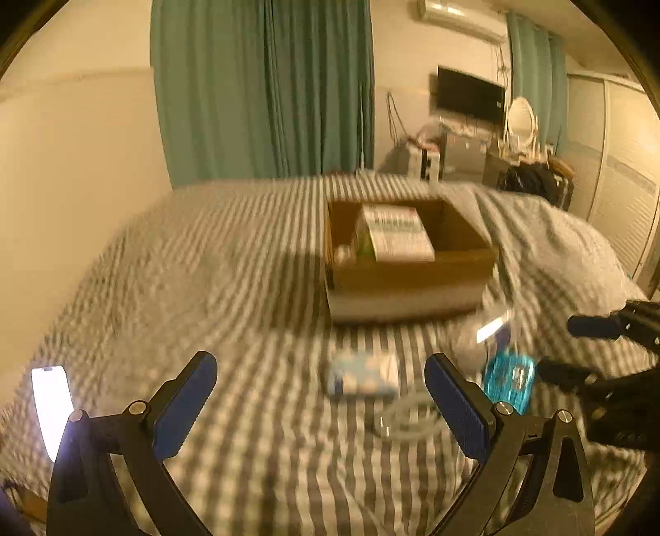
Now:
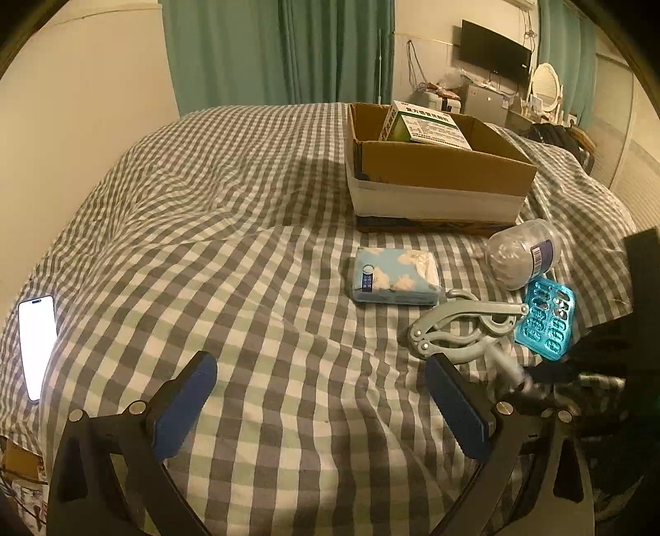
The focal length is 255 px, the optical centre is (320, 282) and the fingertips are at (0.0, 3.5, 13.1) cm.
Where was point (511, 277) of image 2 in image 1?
[469, 363]
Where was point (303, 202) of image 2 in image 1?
[287, 302]
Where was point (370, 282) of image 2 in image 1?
[341, 387]
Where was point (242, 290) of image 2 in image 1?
[238, 400]
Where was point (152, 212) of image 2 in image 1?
[155, 311]
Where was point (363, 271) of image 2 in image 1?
[335, 379]
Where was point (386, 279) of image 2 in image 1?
[354, 383]
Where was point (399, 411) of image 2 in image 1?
[363, 483]
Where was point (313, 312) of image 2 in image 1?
[296, 412]
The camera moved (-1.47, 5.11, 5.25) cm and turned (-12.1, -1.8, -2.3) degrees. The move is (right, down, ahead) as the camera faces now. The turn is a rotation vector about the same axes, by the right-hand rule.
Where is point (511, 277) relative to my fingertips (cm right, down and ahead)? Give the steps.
In image 1: (469, 363)
Lens distortion: too large to triangulate
Estimated depth ~ 19.3 cm
Right of the camera ~ 18.2 cm
Down from the camera ~ -0.5 cm
Offset = (right, down, depth) - fingertips = (18.2, -0.5, 19.3) - (0.0, 3.5, 13.1) = (18.2, -4.0, 6.2) cm
Between the fingers? no
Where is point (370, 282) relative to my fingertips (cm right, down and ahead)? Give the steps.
In image 1: (341, 387)
Lens distortion: too large to triangulate
Estimated depth ~ 20.0 cm
Right of the camera = (x - centre x) * depth / focal length = (370 - 320) * 20.0 / 255 = 3.9 cm
Down from the camera = (y - centre y) * depth / focal length = (282 - 282) * 20.0 / 255 = 0.0 cm
Offset = (right, down, depth) - fingertips = (3.9, 0.0, 20.0) - (0.0, 3.5, 13.1) = (3.9, -3.5, 6.9) cm
Between the fingers? no
